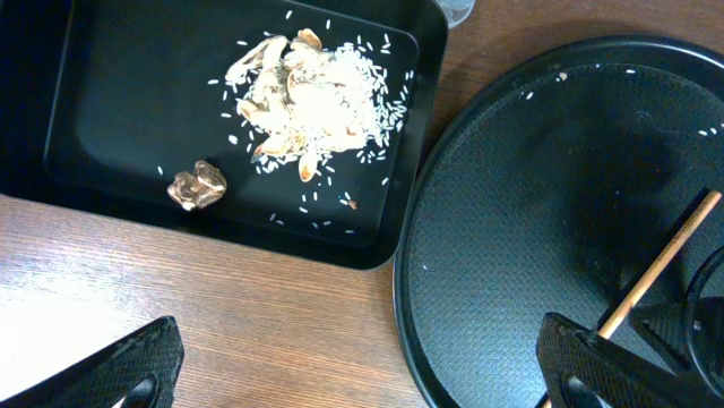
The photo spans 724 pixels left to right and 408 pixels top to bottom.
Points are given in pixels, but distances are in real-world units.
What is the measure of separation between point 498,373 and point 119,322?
0.30 metres

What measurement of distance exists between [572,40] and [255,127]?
25.8 cm

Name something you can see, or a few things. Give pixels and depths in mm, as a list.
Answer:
- shallow black rectangular tray (113, 101): 261 mm

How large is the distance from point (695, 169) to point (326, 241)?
0.31m

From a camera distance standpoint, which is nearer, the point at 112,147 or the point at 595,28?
the point at 112,147

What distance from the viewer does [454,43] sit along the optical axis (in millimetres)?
282

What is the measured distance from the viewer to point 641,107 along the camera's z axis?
0.960 feet

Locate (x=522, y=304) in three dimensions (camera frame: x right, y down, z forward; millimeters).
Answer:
(130, 81, 299)

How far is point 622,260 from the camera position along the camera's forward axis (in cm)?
30.3

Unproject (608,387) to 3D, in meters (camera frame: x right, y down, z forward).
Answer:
(0.047, 0.035, 0.069)

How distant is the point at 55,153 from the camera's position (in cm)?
26.0

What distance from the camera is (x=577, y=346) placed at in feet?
0.26

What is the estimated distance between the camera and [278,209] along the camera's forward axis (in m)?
0.28

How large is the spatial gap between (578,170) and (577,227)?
4.6 centimetres

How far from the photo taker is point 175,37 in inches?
10.31

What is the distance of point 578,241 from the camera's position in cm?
29.9

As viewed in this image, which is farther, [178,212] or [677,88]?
[677,88]

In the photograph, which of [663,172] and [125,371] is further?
[663,172]
